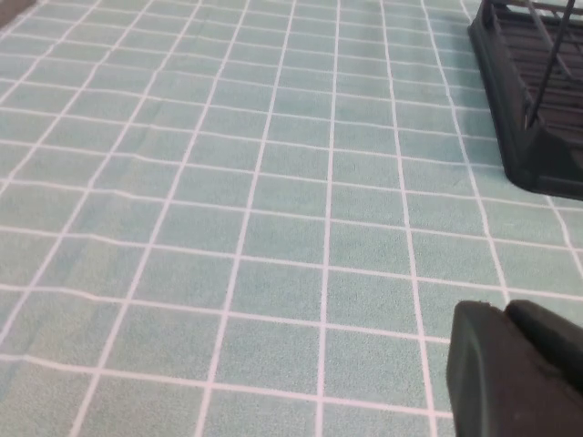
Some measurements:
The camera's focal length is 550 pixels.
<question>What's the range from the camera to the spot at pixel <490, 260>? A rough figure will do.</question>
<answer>327 millimetres</answer>
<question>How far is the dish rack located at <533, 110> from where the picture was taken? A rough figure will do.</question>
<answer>376 millimetres</answer>
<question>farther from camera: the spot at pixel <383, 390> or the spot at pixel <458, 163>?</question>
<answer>the spot at pixel <458, 163></answer>
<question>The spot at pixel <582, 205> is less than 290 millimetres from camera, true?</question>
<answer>no</answer>
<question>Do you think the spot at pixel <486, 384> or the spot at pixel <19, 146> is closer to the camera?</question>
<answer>the spot at pixel <486, 384></answer>
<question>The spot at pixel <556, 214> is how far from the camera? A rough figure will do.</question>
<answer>365 millimetres</answer>
